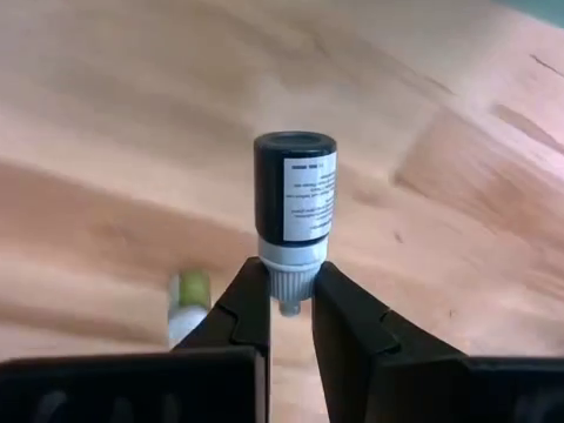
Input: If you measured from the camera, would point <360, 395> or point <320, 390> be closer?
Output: The nearer one is point <360, 395>.
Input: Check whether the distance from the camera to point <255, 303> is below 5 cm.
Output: no
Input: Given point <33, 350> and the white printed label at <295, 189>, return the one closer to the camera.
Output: The closer one is the white printed label at <295, 189>.
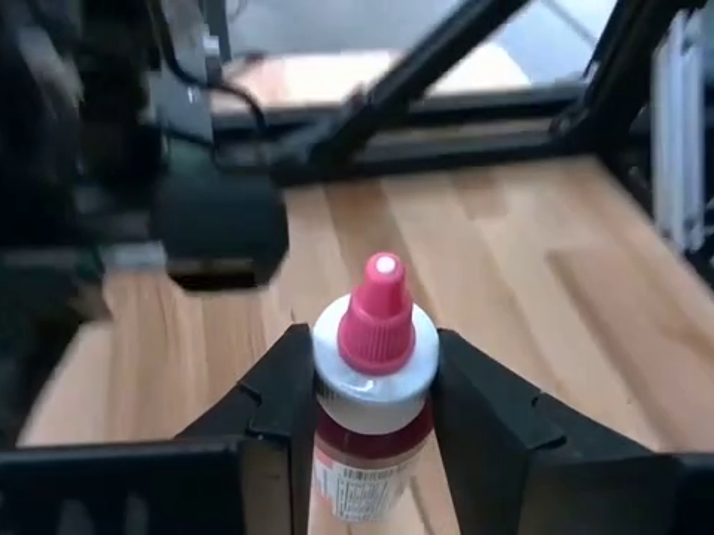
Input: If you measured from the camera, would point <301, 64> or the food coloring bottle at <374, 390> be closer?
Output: The nearer one is the food coloring bottle at <374, 390>.
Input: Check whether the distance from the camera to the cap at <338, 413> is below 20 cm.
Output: yes
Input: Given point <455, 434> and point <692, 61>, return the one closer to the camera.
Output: The closer one is point <455, 434>.
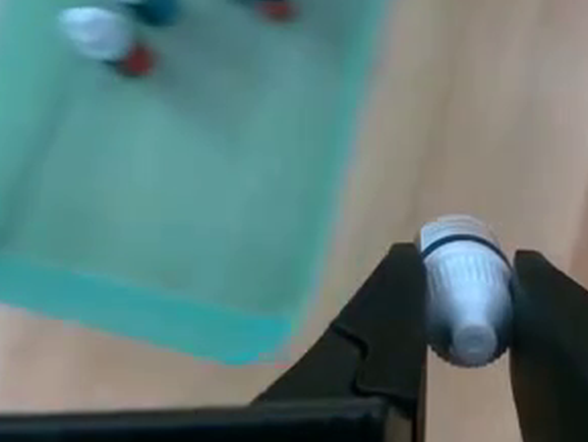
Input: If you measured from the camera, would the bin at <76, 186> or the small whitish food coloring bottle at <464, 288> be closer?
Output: The nearer one is the small whitish food coloring bottle.
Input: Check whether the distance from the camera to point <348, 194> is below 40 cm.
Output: yes
